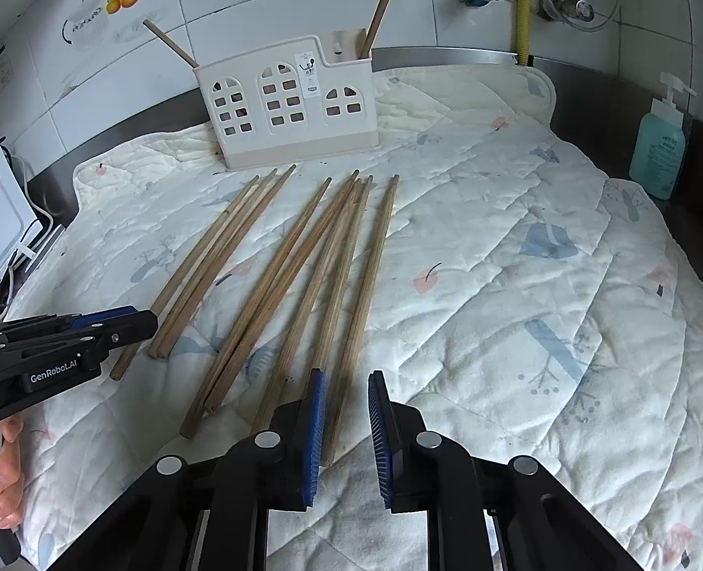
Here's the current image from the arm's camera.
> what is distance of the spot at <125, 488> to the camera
10.9 centimeters.
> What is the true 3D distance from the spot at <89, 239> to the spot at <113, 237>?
6.5 centimeters.
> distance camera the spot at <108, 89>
33.3 centimeters.
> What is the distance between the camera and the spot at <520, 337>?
14.5 centimeters.
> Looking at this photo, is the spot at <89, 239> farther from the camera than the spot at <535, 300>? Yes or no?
Yes.
